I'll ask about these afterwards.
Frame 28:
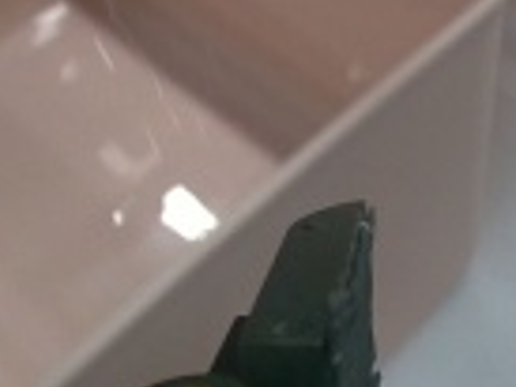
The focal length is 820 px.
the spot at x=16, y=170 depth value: 317 millimetres.
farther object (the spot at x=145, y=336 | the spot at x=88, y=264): The spot at x=88, y=264.
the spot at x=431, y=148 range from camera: 173 millimetres.
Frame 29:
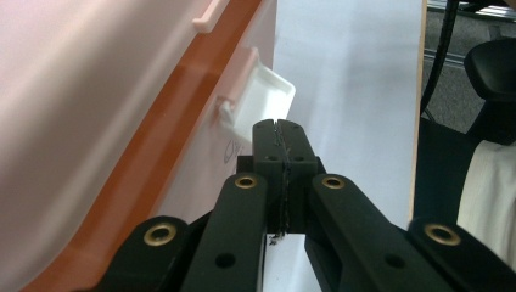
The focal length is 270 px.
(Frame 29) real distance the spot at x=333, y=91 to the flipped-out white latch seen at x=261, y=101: 166 millimetres.
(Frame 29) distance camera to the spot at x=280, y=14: 336 millimetres.
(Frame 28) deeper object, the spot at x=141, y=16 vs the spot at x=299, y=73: The spot at x=141, y=16.
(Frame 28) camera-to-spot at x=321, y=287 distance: 84 millimetres.
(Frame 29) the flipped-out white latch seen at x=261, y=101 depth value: 134 millimetres.
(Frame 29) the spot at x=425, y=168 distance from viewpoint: 341 millimetres.
